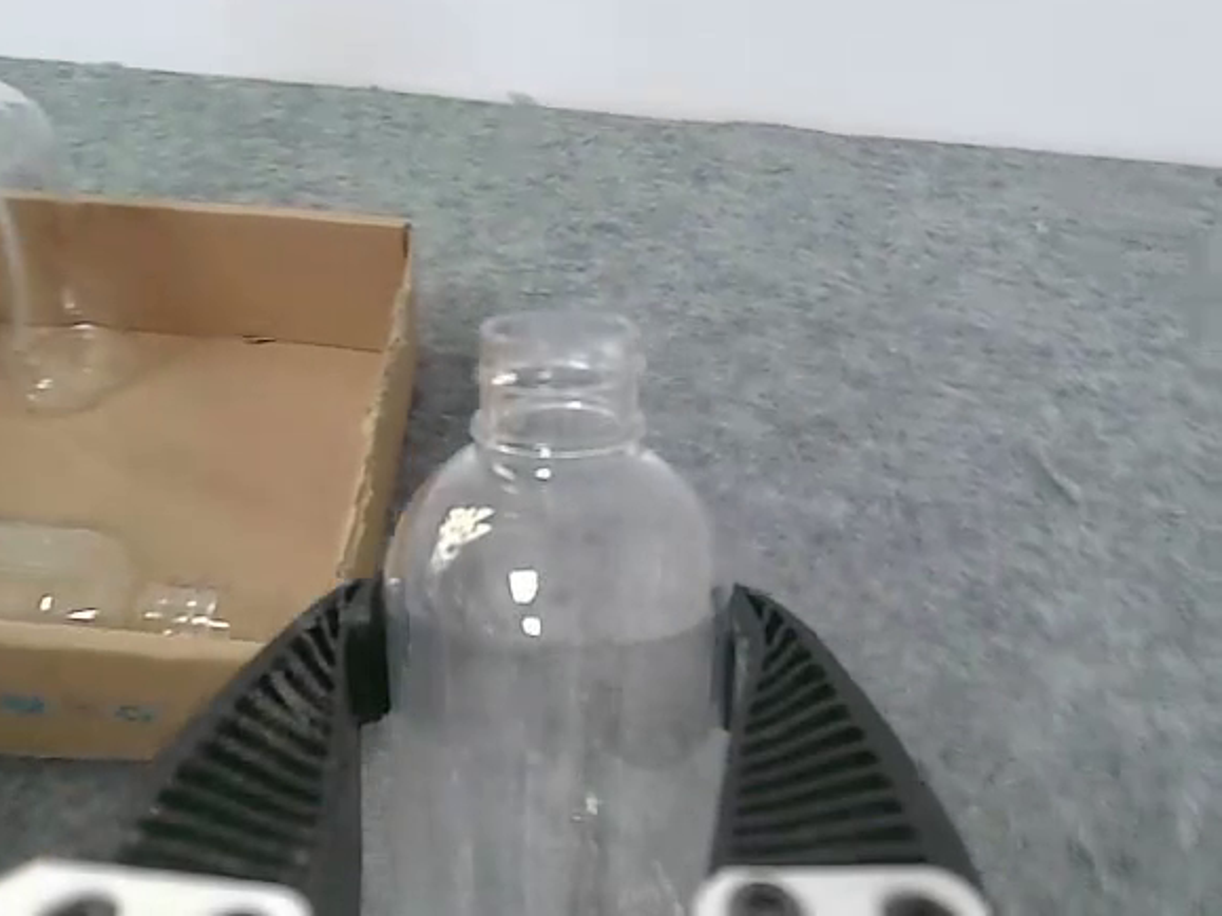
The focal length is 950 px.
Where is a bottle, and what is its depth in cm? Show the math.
Pixel: (554, 594)
Edges: (389, 614), (722, 614)
Size in pixels = 722 - 389 = 333 px
True size ~ 4.2 cm
Distance = focal length * true size / size in pixels = 950 * 4.2 / 333 = 12.0 cm
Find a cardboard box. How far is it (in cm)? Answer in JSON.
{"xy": [239, 463], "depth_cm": 27.7}
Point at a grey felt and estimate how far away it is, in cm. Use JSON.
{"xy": [933, 393], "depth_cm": 31.6}
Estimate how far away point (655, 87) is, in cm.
41.6
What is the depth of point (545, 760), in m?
0.12
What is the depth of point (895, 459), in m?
0.30
